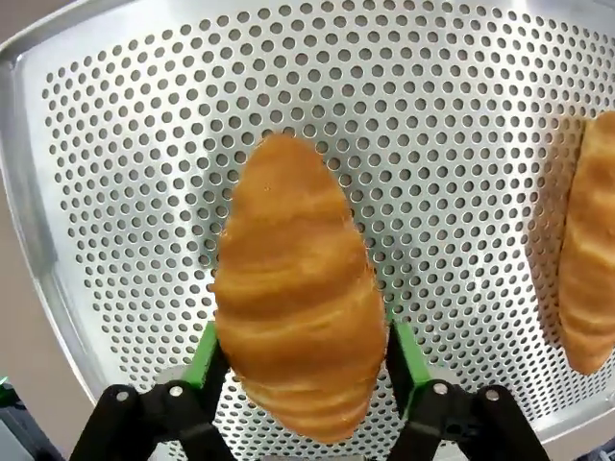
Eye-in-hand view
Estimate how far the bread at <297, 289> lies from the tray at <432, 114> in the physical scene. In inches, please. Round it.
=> 3
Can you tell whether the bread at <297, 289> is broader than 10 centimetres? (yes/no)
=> No
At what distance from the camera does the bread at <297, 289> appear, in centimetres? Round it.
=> 11
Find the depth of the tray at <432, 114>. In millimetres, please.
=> 128
